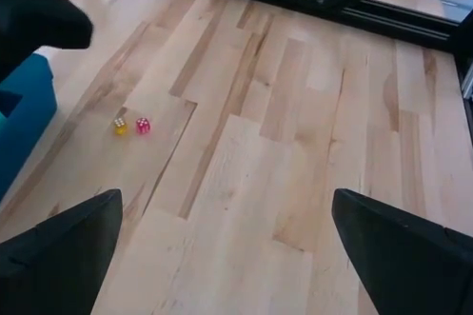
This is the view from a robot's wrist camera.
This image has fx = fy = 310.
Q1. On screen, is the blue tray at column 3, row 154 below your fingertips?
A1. no

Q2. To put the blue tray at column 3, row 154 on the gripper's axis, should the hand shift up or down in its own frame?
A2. down

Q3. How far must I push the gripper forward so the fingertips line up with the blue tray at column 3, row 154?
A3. about 0.176 metres

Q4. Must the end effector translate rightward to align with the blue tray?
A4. no

